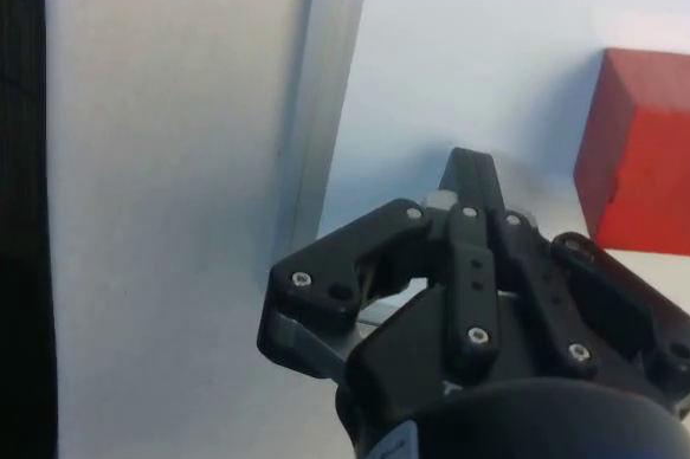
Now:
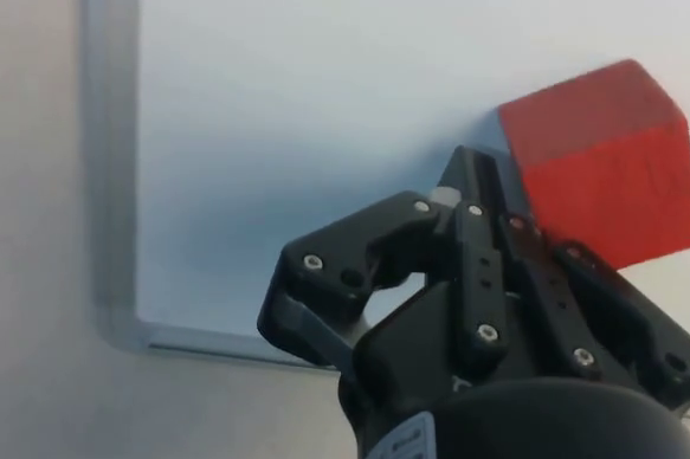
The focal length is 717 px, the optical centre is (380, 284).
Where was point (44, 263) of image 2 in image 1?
[224, 221]
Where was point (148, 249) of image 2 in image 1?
[332, 213]
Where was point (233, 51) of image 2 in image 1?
[459, 12]
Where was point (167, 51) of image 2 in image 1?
[391, 9]
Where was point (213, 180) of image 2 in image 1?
[411, 146]
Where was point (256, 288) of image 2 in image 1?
hidden
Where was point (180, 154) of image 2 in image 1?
[382, 118]
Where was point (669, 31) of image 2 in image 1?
out of view
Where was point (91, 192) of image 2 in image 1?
[285, 152]
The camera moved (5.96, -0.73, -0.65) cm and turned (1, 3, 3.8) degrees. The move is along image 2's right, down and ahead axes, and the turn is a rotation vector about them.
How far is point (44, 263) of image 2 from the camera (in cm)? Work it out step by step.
Match in image 1: (224, 221)
Lens distortion: small
Corrected for the turn = (224, 221) rotated by (-1, -3, -3.8) degrees = (181, 245)
Shift in x = 181 - 44 = 137 px
Pixels from centre = 181 - 380 = -199 px
Depth = (focal length * move right - pixels from centre * move ahead) / shift = (717 * 5.96 - (-199) * (-0.65)) / 137 = (4273.32 - 129.35) / 137 = 4143.97 / 137 = 30.2 cm
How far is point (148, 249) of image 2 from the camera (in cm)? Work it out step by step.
Match in image 1: (332, 213)
Lens distortion: small
Corrected for the turn = (332, 213) rotated by (-1, -3, -3.8) degrees = (290, 230)
Shift in x = 290 - 148 = 142 px
Pixels from centre = 290 - 380 = -90 px
Depth = (focal length * move right - pixels from centre * move ahead) / shift = (717 * 5.96 - (-90) * (-0.65)) / 142 = (4273.32 - 58.5) / 142 = 4214.82 / 142 = 29.7 cm
